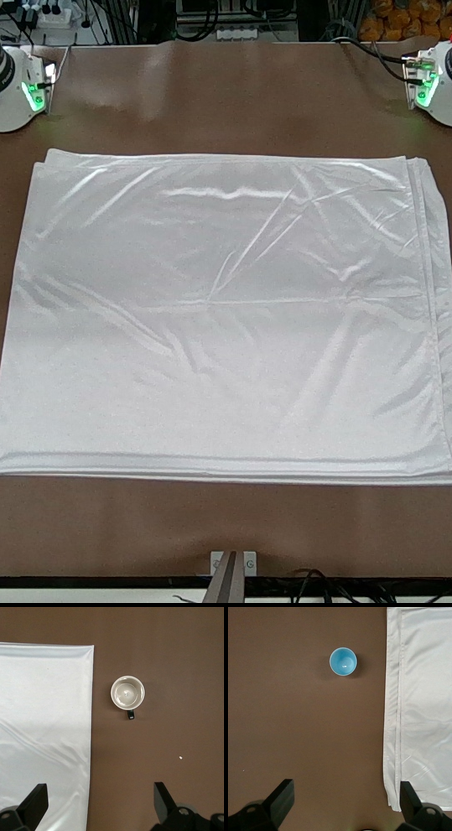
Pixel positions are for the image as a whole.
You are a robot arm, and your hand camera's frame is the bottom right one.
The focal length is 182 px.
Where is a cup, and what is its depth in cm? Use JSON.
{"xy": [343, 660], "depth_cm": 56.7}
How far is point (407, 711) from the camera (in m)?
0.60
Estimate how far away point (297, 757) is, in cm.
64.9
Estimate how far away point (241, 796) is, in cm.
68.9
